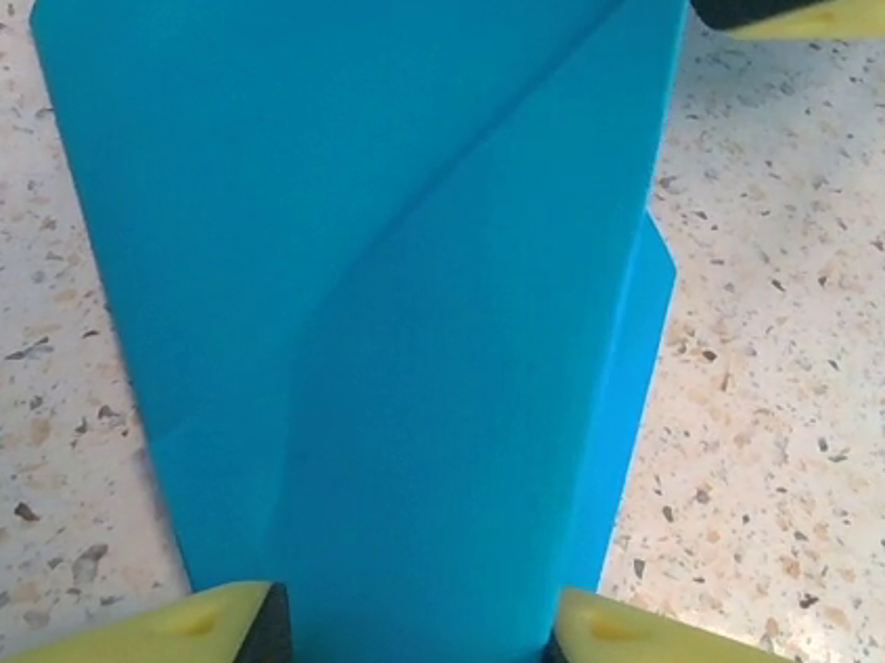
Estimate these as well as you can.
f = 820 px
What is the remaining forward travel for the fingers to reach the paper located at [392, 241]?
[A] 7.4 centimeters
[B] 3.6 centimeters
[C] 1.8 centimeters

[B] 3.6 centimeters

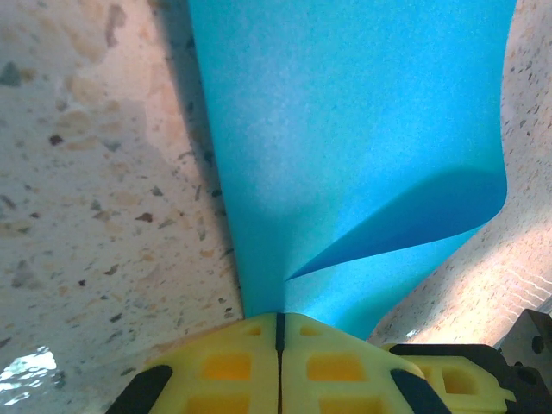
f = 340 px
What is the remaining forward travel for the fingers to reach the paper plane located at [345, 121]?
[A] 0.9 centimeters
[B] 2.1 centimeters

[A] 0.9 centimeters

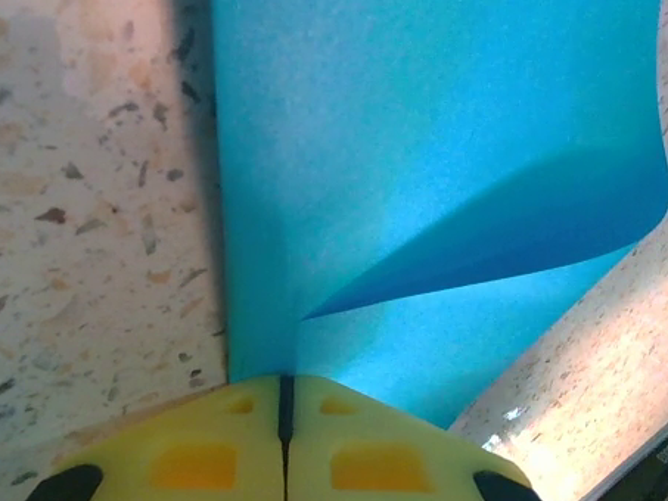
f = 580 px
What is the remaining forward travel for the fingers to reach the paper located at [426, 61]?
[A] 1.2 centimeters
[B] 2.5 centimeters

[A] 1.2 centimeters

